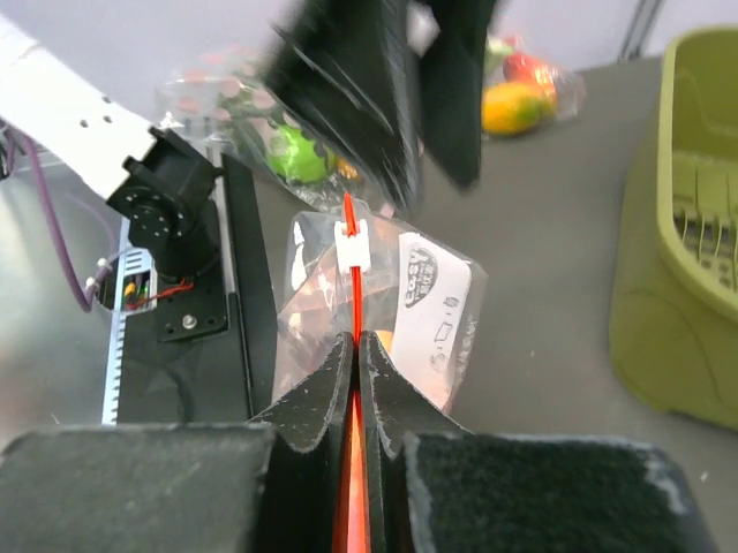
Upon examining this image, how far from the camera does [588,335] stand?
1.412 ft

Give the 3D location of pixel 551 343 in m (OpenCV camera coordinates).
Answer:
(0.174, 0.060, 0.428)

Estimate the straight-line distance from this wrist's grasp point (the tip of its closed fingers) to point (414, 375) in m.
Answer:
0.045

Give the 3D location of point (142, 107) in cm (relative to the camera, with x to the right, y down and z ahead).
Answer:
(-33.8, -25.8, 66.7)

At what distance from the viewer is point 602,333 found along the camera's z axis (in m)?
0.430

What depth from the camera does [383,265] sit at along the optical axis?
0.597 feet

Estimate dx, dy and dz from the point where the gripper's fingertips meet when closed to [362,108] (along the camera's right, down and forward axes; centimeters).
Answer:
(0.1, -9.0, 3.6)

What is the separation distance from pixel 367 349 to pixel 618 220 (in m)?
0.499

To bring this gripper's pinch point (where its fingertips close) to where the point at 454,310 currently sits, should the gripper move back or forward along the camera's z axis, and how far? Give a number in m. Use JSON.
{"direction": "forward", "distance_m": 0.041}

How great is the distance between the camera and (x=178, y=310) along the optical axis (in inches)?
18.10

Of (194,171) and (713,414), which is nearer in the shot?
(713,414)

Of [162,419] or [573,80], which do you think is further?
[573,80]

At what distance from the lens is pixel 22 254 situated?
536mm

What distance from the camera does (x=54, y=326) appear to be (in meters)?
0.467

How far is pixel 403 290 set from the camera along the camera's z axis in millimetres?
183

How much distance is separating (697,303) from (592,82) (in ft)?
1.840

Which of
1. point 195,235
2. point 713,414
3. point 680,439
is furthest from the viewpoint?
point 195,235

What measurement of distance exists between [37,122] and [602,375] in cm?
51.1

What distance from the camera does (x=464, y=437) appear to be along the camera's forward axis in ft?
0.111

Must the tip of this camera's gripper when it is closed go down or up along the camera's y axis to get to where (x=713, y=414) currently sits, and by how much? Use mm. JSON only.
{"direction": "down", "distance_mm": 80}

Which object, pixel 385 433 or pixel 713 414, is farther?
pixel 713 414

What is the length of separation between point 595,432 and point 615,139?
1.390ft

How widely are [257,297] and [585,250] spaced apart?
361mm

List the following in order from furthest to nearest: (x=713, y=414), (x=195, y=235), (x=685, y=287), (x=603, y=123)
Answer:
(x=603, y=123), (x=195, y=235), (x=713, y=414), (x=685, y=287)

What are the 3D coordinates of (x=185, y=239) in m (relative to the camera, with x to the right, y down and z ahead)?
(-0.179, -0.040, 0.438)

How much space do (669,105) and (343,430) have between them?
1.387 ft

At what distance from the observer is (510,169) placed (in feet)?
1.914
